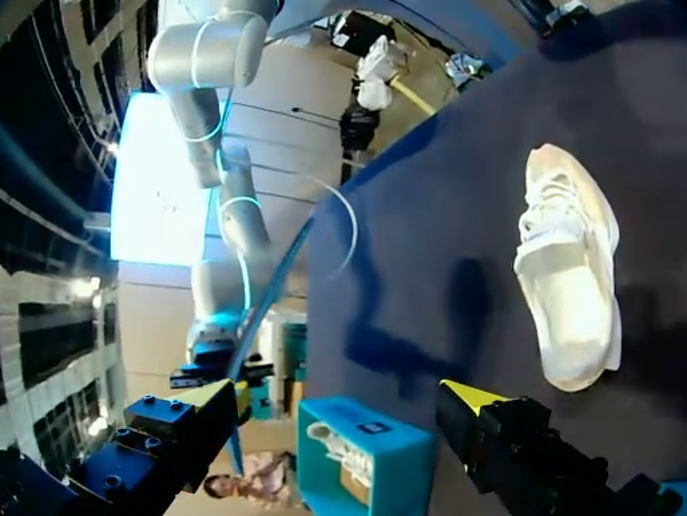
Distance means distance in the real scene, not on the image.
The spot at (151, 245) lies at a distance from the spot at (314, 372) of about 129.1 cm.
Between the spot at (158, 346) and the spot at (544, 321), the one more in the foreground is the spot at (544, 321).
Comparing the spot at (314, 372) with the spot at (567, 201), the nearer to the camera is the spot at (567, 201).
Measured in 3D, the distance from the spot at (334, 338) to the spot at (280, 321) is 107.0 cm.
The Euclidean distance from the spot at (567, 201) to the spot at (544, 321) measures 12.7 cm.
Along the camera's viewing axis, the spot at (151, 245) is 144.6 cm out.
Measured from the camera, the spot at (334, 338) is 81.9 cm away.
